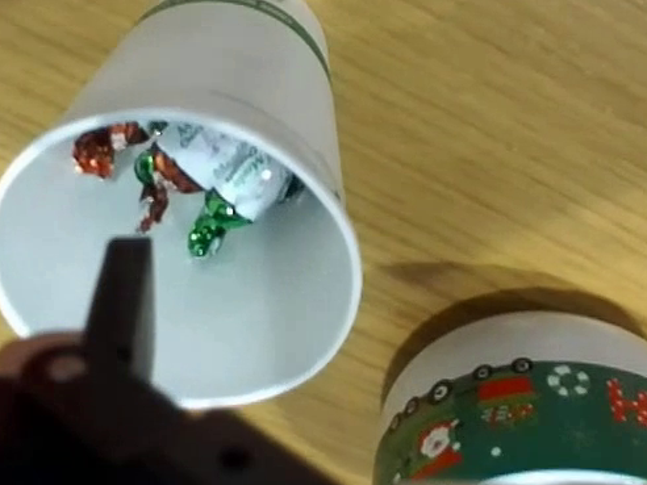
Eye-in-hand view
Q: Please determine how far apart the surface at (608, 419) and the cup @ (236, 70) are. No need to be exact. Tell me briefly.
A: From the surface at (608, 419) to the cup @ (236, 70) it is 16 centimetres.
Q: Range to the mug @ (566, 400)? No need to be exact. Tell me briefly.
A: Measured from the camera, the mug @ (566, 400) is 30 centimetres away.
Q: Estimate how far from the lens the cup @ (236, 70) is. No need to be exact. Tell me briefly.
A: The depth of the cup @ (236, 70) is 22 centimetres.
Q: How far away from the viewer does the surface at (268, 112) sit? No need to be exact. Tell me briefly.
A: From where the picture was taken, the surface at (268, 112) is about 21 centimetres away.
Q: Please report the distance between the lens and the surface at (182, 369). No need to be exact. Tell me briefly.
A: The distance between the lens and the surface at (182, 369) is 25 centimetres.
Q: I'd like the distance from the camera to the surface at (587, 471). No need to be exact. Tell me briefly.
A: The distance from the camera to the surface at (587, 471) is 28 centimetres.
